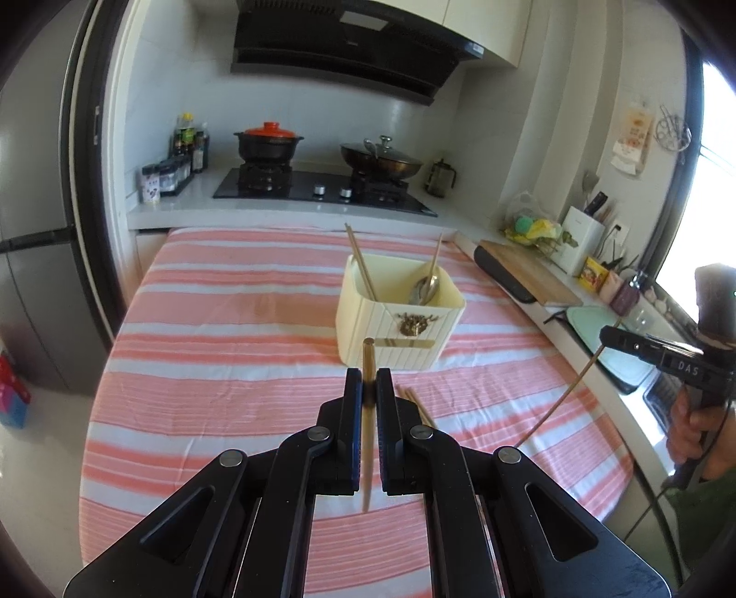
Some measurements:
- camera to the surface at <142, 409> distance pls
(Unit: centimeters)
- 25.8 cm
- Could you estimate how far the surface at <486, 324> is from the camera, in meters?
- 0.578 m
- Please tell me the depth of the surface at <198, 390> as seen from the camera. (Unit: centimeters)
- 31.1 cm
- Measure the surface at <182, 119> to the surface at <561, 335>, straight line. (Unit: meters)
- 1.424 m
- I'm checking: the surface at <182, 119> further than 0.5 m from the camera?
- Yes
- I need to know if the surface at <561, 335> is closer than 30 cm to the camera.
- No
